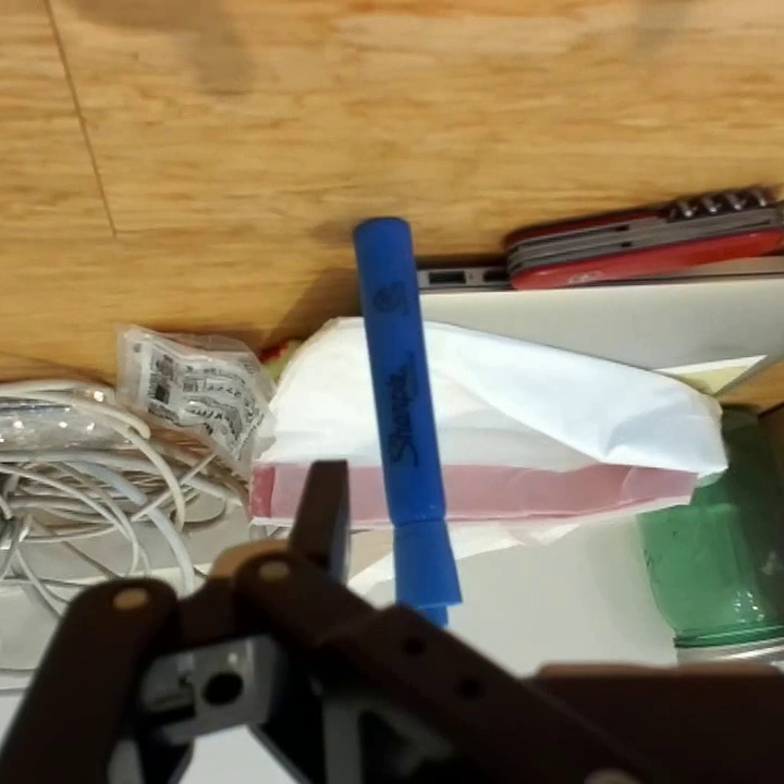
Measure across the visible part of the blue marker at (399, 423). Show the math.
Actual span ≈ 1.6 cm
Edges: (377, 427), (435, 419)
Span in pixels = √((435 - 377)² + (427 - 419)²) = 59 px
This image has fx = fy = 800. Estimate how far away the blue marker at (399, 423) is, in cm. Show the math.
Distance from the camera = focal length × actual span / span in pixels = 800 × 1.6 / 59 = 21.7 cm
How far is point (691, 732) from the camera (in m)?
0.09
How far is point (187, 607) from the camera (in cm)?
11.3
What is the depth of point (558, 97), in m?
0.19
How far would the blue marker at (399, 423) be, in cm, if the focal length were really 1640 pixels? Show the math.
Distance from the camera = focal length × actual span / span in pixels = 1640 × 1.6 / 59 = 44.5 cm
